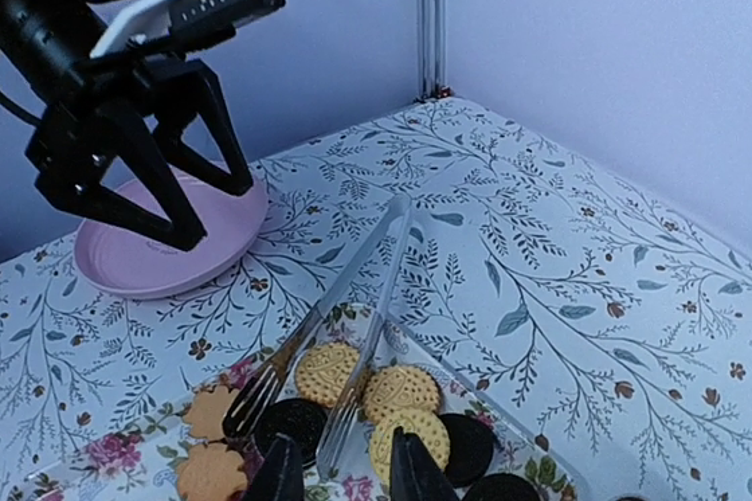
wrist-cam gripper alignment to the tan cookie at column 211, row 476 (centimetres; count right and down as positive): -7.4, 14.0
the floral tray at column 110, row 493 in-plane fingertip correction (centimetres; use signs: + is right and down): -14.4, 16.4
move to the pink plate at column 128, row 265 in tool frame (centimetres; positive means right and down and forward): -19.9, 12.1, 28.0
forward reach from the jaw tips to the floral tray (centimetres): 7.0
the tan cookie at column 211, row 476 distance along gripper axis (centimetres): 7.9
